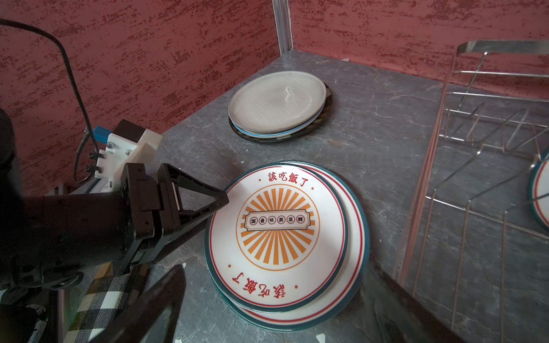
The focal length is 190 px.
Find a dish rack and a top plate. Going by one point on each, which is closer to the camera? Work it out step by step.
Dish rack: pixel (485, 241), depth ≈ 21.4 cm
Top plate: pixel (283, 98), depth ≈ 42.6 cm
Compare the depths: 21.4 < 42.6
Answer: dish rack
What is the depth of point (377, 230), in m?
0.245
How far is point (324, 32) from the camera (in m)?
0.557
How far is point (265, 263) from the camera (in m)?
0.229
